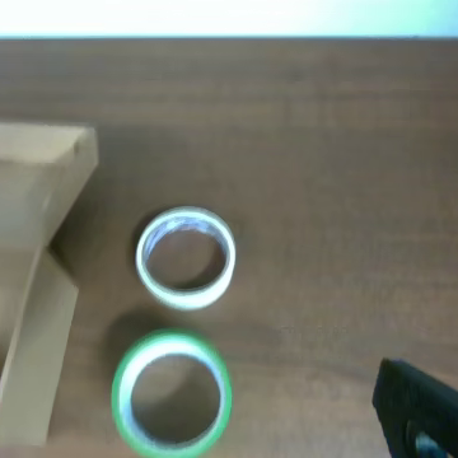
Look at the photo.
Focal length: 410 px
the white tape roll at (187, 218) axial distance ahead of gripper: 30 cm.
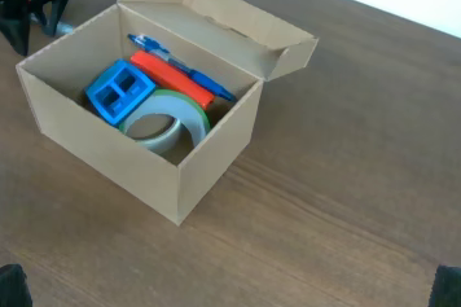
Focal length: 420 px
the white tape roll at (170, 102) axial distance ahead of gripper: 32 cm.
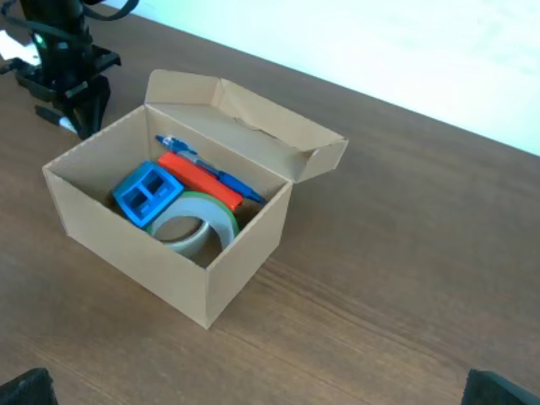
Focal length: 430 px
the blue block at (150, 189) axial distance ahead of gripper: 31 cm.
